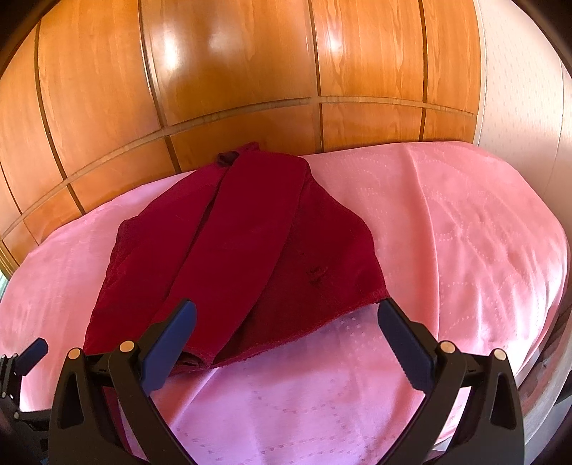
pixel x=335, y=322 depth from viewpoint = 8.5 in.
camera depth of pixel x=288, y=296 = 9.4 in.
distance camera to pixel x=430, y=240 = 11.2 in.
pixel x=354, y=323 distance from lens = 8.3 in.
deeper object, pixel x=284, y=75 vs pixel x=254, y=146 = Pixel x=254, y=146.
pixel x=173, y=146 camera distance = 18.7 in.
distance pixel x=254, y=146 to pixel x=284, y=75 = 7.7 in.
